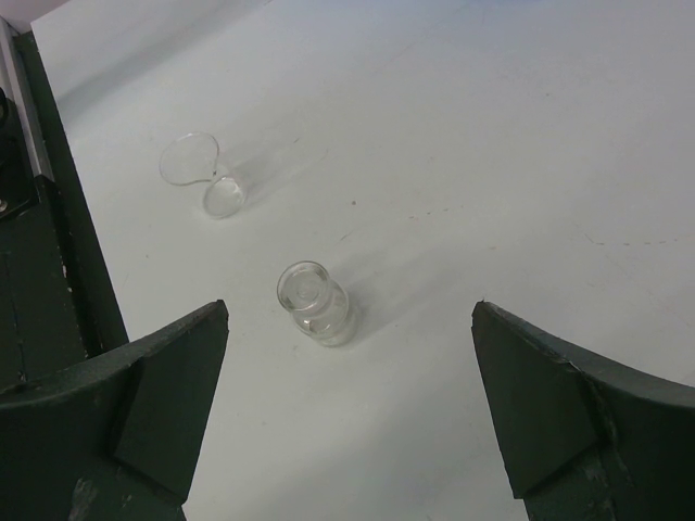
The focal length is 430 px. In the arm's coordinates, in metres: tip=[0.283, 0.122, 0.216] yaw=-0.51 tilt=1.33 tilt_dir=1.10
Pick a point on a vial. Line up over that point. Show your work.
Vial: pixel (317, 303)
Going straight down, the gripper lands at: (393, 394)
Offset right in the image: about -0.042 m
Offset up in the image: about 0.047 m
Image right, in the arm's axes = (cos(yaw), sin(yaw)) = (cos(-0.51), sin(-0.51)) = (0.873, -0.488)
Image up, in the arm's axes = (-sin(yaw), cos(yaw)) = (0.488, 0.873)
Move = offset right * image right + offset up * image up = -0.042 * (0.873, -0.488) + 0.047 * (0.488, 0.873) = (-0.014, 0.062) m
Target = tip + move = (0.283, 0.122) + (-0.014, 0.062) = (0.269, 0.184) m
Length of the move = sqrt((-0.014)^2 + 0.062^2) = 0.064 m
Already lined up (within 0.02 m)? 0.064 >= 0.02, so no
